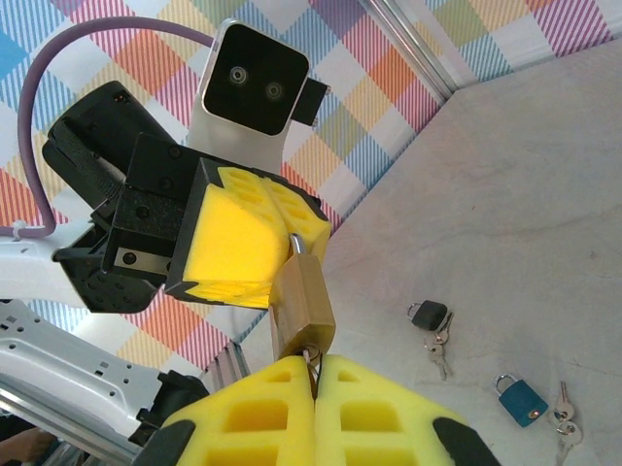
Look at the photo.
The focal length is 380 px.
Operator: For a vector drawn from the brass padlock @ (x=301, y=311) to the blue padlock @ (x=523, y=403) in image coordinates, does its horizontal component point right or left?
Robot: right
Operator: A time-of-flight sensor at the camera times light round trips. Which gives the longer round trip: the key @ (x=570, y=436) or the brass padlock @ (x=301, y=311)?
Robot: the key
Operator: Which half of the picture would contain the blue padlock @ (x=523, y=403), right or left, after a flip that keeps the top and bottom edges where they are?
Robot: left
Operator: Trimming one side off the image so that the key @ (x=570, y=436) stays in, which side goes, the left or right?
Robot: left
Operator: Which of the brass padlock @ (x=301, y=311) or the small black padlock @ (x=429, y=317) would a ball rolled straight from the camera at constant speed take longer to hit, if aimed at each in turn?
Robot: the small black padlock
Operator: Picture a shutter sliding down over the image from the top. Which gets covered first: the key @ (x=570, y=436) or the brass padlock @ (x=301, y=311)?
Robot: the brass padlock
